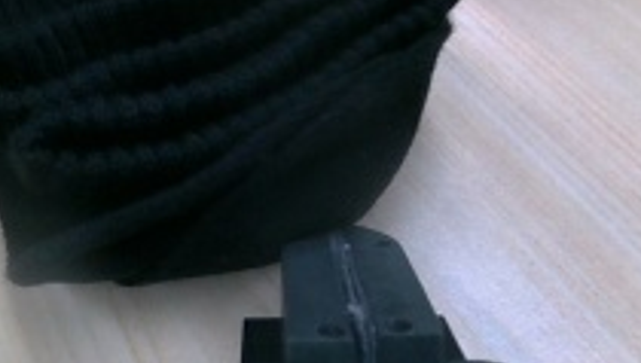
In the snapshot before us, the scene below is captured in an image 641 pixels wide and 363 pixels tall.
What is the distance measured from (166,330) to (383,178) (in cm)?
4.5

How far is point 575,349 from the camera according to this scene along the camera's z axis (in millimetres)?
109

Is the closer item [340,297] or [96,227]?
[340,297]

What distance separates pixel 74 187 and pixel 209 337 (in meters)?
0.034

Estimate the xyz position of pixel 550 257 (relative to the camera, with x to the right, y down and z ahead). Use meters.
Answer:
(0.040, 0.014, 0.119)

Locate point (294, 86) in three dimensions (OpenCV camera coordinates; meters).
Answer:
(-0.004, -0.015, 0.106)

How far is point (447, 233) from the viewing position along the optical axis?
4.79 inches

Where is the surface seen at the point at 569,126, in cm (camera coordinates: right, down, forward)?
(4.9, -1.1, 13.6)

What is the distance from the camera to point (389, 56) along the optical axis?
0.099 meters

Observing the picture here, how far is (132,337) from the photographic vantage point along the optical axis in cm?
11.0

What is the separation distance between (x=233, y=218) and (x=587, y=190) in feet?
0.236

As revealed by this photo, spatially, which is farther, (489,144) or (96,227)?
(489,144)

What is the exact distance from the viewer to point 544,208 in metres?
0.125

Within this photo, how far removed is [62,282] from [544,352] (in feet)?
0.263

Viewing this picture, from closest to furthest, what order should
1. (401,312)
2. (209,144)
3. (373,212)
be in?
(401,312)
(209,144)
(373,212)

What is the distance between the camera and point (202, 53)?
107mm

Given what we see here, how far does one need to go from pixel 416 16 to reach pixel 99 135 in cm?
5.1

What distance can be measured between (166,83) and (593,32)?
0.096 meters

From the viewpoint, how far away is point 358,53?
99mm

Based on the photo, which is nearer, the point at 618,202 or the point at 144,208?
the point at 144,208

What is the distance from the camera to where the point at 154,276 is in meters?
0.108

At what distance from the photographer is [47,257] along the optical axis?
8.9 centimetres

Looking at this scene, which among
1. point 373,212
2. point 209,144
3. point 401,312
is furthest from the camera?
point 373,212
